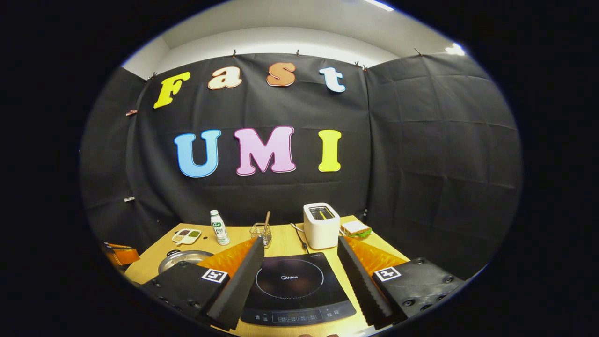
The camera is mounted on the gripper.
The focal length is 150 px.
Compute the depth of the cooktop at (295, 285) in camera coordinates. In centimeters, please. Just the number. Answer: 30.9
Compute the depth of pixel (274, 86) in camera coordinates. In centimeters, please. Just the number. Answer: 88.1
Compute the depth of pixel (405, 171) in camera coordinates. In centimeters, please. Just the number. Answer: 81.5
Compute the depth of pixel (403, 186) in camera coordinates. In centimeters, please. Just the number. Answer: 82.2
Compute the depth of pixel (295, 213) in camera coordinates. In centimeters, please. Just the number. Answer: 99.1
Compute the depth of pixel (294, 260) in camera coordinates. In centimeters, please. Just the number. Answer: 43.7
